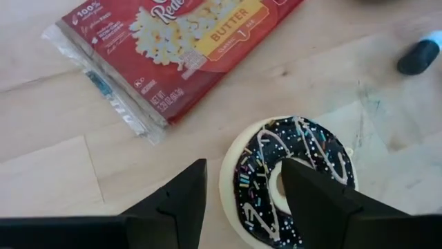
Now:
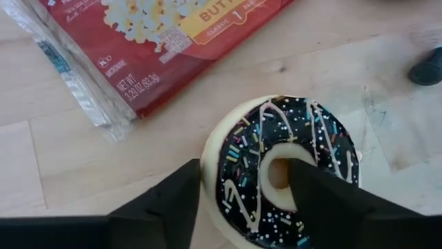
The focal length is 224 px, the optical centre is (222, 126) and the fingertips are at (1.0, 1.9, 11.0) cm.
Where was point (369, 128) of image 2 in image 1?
[365, 117]
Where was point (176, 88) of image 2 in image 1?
[197, 98]
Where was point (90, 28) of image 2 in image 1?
[125, 57]
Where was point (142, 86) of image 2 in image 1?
[170, 99]
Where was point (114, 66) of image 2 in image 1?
[147, 85]
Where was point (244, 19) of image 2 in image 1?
[247, 35]
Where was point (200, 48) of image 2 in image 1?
[214, 63]
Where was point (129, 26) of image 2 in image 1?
[156, 52]
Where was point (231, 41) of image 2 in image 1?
[238, 55]
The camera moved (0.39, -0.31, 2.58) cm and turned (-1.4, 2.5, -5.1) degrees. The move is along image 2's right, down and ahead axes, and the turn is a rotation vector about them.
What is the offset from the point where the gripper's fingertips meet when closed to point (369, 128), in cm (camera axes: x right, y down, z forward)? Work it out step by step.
Match in image 1: (365, 117)
Lens distortion: small
Corrected for the turn = (365, 117) rotated by (1.4, -2.5, 5.1) degrees = (352, 124)
Shift in x = 352 − 369 = -17 px
Pixels from centre = 352 − 222 = 130 px
Depth = (focal length × move right − pixels from centre × move ahead) / shift = (224 × 0.39 − 130 × 2.58) / (-17) = (87.36 − 335.4) / (-17) = -248.04 / (-17) = 14.6 cm
Right of the camera = (x − centre x) × depth / focal length = (369 − 222) × 14.6 / 224 = 9.6 cm
Down from the camera = (y − centre y) × depth / focal length = (128 − 126) × 14.6 / 224 = 0.1 cm
From the fingertips = (right, down, depth) − fingertips = (9.6, 0.1, 14.6) − (1.0, 1.9, 11.0) = (8.6, -1.8, 3.6) cm
Would the fingertips close on that exact spot? no
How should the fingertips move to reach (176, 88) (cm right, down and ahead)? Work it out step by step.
Match in image 1: (197, 98)
Lens distortion: small
Corrected for the turn = (197, 98) rotated by (1.4, -2.5, 5.1) degrees = (190, 90)
Shift in x = 190 − 176 = 14 px
Pixels from centre = 190 − 222 = -32 px
Depth = (focal length × move right − pixels from centre × move ahead) / shift = (224 × 0.39 − (-32) × 2.58) / 14 = (87.36 − (-82.56)) / 14 = 169.92 / 14 = 12.1 cm
Right of the camera = (x − centre x) × depth / focal length = (176 − 222) × 12.1 / 224 = -2.5 cm
Down from the camera = (y − centre y) × depth / focal length = (88 − 126) × 12.1 / 224 = -2.1 cm
From the fingertips = (right, down, depth) − fingertips = (-2.5, -2.1, 12.1) − (1.0, 1.9, 11.0) = (-3.5, -4.0, 1.1) cm
Would the fingertips close on that exact spot? no
